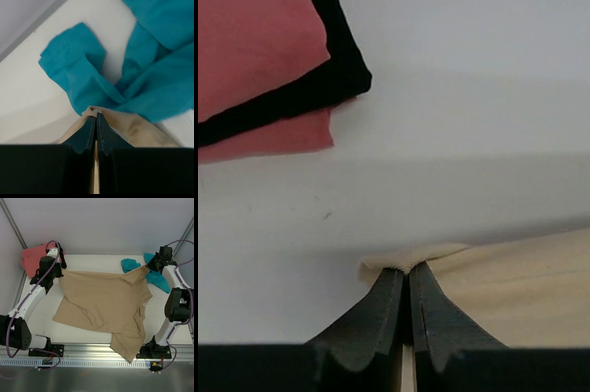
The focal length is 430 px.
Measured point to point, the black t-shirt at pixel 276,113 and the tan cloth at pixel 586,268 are 0.273 metres apart.
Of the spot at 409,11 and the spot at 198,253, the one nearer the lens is the spot at 198,253.
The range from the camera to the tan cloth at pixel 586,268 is 0.342 metres.
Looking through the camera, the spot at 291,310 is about 0.338 metres away.
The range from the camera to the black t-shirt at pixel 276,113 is 0.335 metres.
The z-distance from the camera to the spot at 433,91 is 0.390 metres.
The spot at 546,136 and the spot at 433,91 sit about 0.109 metres from each other.
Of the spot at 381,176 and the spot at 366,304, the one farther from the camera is the spot at 381,176.
